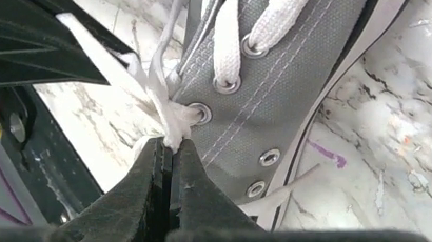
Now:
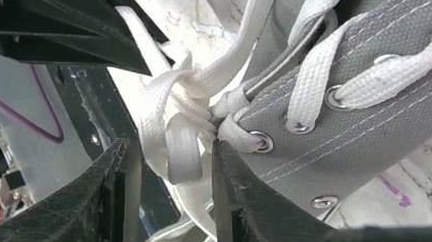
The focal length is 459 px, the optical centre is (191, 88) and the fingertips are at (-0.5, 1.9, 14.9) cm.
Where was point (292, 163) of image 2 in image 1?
[232, 126]
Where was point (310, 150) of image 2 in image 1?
[243, 107]
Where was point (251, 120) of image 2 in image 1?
[186, 93]
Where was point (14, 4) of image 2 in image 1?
out of view
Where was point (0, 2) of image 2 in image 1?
out of view
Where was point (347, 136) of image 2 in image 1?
[269, 80]
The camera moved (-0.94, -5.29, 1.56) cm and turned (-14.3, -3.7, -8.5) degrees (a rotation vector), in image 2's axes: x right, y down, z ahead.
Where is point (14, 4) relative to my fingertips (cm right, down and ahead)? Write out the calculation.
Match in image 1: out of view, so can't triangulate
Depth: about 19.4 cm
Right of the camera = (x - centre x) * depth / focal length = (14 - 191) * 19.4 / 459 = -7.5 cm
Down from the camera = (y - centre y) * depth / focal length = (4 - 88) * 19.4 / 459 = -3.6 cm
From the fingertips = (right, down, depth) - fingertips = (-7.5, -3.6, 19.4) - (-0.5, 1.9, 14.9) = (-7.0, -5.5, 4.5) cm
Between the fingers? no
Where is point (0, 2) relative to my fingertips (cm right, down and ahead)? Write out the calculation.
Match in image 1: out of view, so can't triangulate
Depth: about 18.6 cm
Right of the camera = (x - centre x) * depth / focal length = (0 - 191) * 18.6 / 459 = -7.7 cm
Down from the camera = (y - centre y) * depth / focal length = (2 - 88) * 18.6 / 459 = -3.5 cm
From the fingertips = (right, down, depth) - fingertips = (-7.7, -3.5, 18.6) - (-0.5, 1.9, 14.9) = (-7.2, -5.4, 3.7) cm
Between the fingers? no
